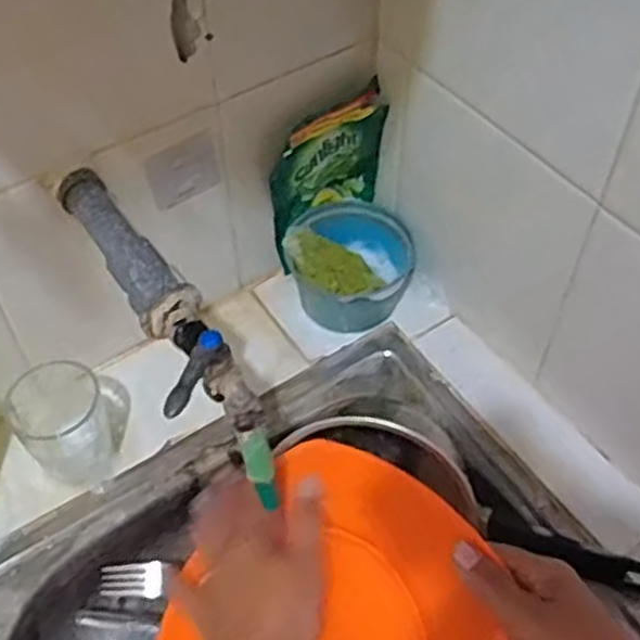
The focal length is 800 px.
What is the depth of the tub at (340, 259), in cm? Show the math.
Edge pixels: (284, 260), (416, 260)
Physical span ≈ 12.2 cm
Span in the image = 416 - 284 = 132 px
Depth = focal length · physical span / span in the image = 800 · 12.2 / 132 = 73.9 cm
